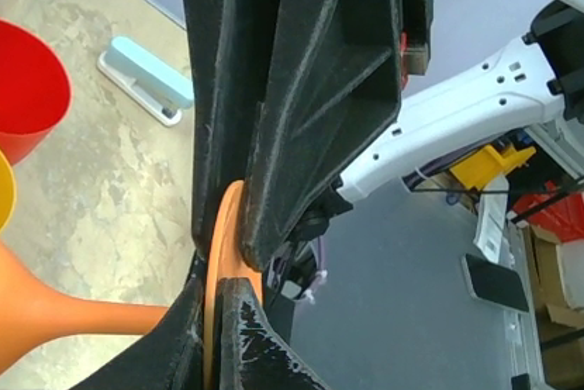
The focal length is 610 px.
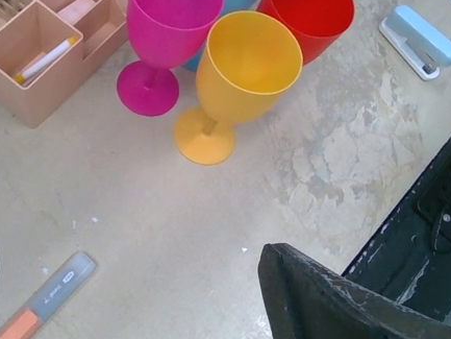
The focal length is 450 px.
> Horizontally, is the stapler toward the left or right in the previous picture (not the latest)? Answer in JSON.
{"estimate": "left"}
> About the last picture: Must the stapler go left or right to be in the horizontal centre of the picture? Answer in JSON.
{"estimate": "left"}
